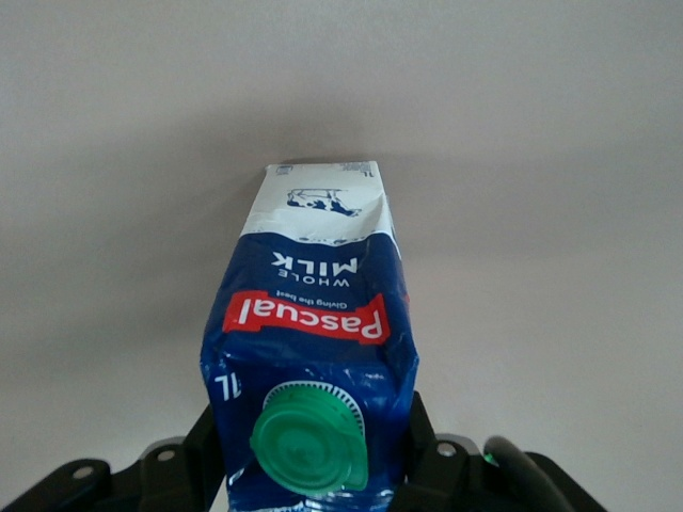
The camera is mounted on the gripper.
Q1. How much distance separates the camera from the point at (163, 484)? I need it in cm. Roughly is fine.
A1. It's 10 cm away.

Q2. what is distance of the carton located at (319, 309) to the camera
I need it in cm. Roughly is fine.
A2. Depth: 14 cm.

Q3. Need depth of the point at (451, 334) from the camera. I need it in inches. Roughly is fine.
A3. The depth is 14 in.

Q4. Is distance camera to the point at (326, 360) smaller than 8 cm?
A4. No

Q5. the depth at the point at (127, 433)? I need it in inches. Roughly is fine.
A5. The point at (127, 433) sits about 15 in away.

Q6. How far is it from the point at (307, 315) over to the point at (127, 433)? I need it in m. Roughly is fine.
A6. Best guess: 0.35 m.

